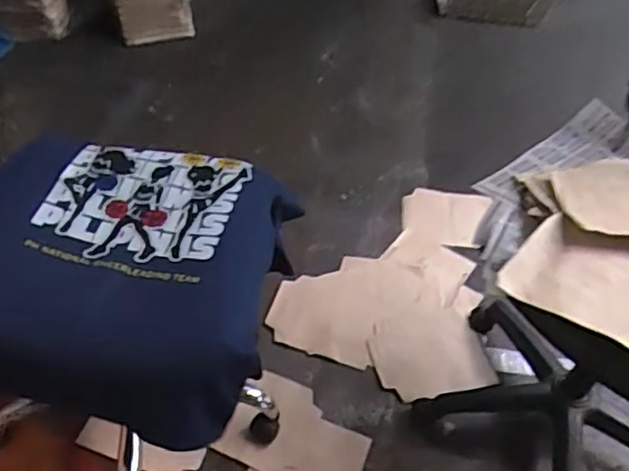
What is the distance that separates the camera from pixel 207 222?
3.698 feet

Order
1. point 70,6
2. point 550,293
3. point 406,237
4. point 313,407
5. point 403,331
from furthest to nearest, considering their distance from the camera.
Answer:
point 70,6 → point 406,237 → point 403,331 → point 313,407 → point 550,293

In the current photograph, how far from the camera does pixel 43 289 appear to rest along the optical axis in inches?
41.67

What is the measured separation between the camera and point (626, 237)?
944mm

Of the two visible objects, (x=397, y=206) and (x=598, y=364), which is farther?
(x=397, y=206)

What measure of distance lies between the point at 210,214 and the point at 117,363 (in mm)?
319

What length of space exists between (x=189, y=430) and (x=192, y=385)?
10.4cm

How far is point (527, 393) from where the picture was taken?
1428 millimetres

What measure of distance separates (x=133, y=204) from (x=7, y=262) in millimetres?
244

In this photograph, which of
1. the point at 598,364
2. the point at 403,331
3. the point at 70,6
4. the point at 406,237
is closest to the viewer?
the point at 598,364

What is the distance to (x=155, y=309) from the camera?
3.341 feet

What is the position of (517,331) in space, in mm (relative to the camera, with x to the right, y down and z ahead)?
(508, 241, 1625)

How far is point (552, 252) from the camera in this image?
37.83 inches

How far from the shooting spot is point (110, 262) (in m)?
1.065

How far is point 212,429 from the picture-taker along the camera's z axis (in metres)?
1.014

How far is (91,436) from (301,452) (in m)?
0.468

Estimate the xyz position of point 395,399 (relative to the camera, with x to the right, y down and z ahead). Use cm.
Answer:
(19.3, 39.9, 154.4)

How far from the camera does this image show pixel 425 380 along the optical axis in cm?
155.1

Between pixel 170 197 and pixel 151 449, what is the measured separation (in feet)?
1.880

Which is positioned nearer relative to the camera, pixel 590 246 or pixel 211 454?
pixel 590 246

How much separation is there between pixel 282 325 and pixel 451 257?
0.557 m

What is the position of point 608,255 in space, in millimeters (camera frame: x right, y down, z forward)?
(421, 29, 938)
